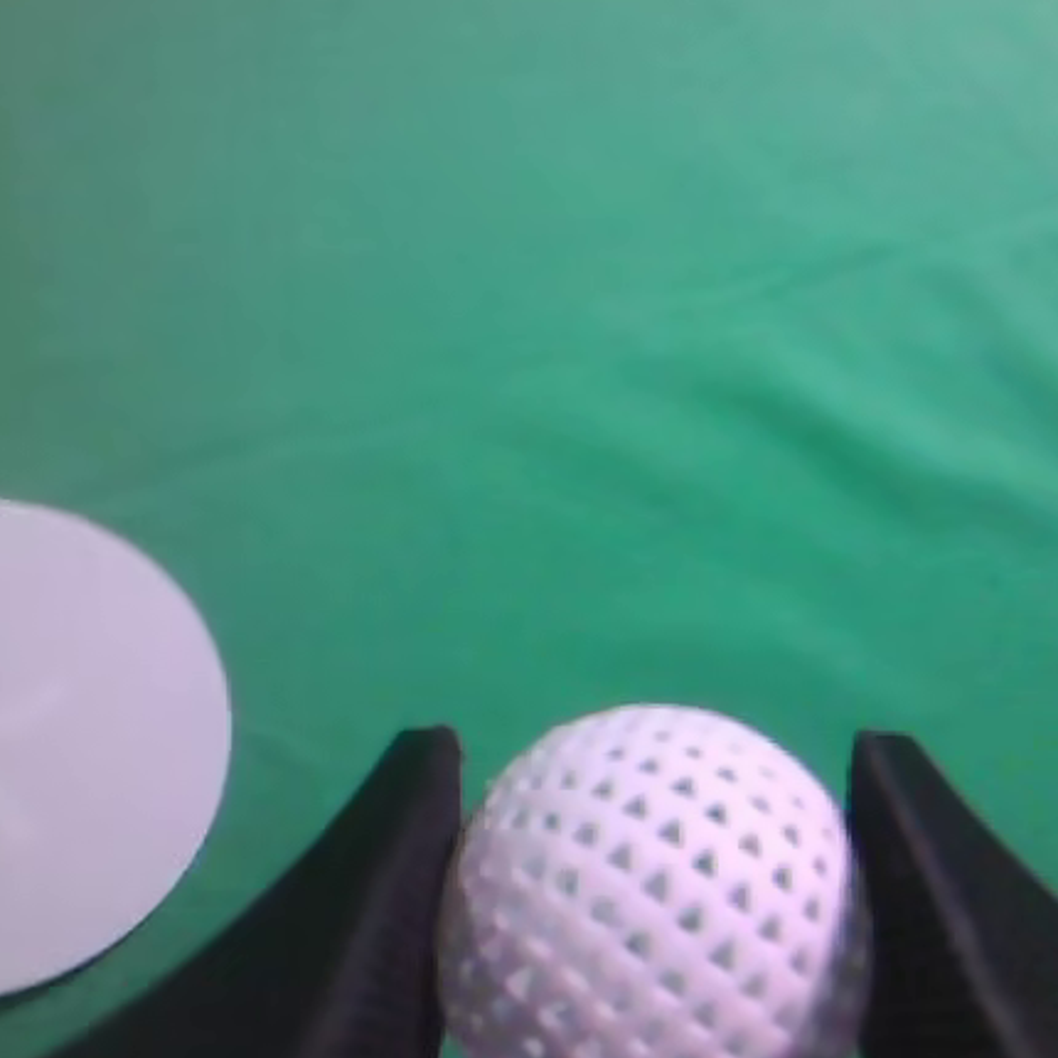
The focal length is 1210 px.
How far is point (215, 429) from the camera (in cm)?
30.9
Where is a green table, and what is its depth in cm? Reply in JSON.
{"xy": [837, 333], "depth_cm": 32.9}
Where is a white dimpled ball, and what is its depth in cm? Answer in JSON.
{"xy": [653, 916], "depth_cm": 8.8}
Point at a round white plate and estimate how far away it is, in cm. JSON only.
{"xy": [13, 746], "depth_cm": 28.9}
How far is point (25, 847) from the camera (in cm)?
28.8
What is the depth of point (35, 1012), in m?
0.29
